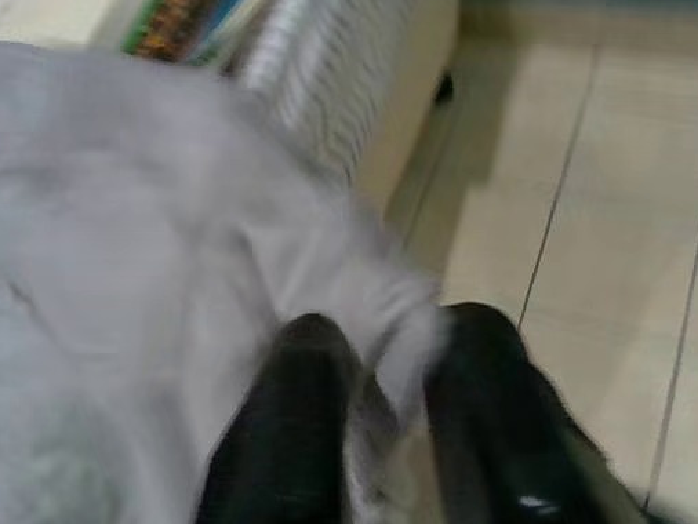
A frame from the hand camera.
**Question:** How far into the scene is the spot at pixel x=526, y=171, counting from the camera?
(1) 19cm
(2) 40cm
(3) 87cm
(4) 9cm
**Answer:** 3

**Question:** depth of the spot at pixel x=348, y=120
(1) 28cm
(2) 54cm
**Answer:** 2

**Question:** The spot at pixel x=444, y=117 vs the spot at pixel x=574, y=338: is the first one nearer the camera?
(1) Yes
(2) No
**Answer:** 2

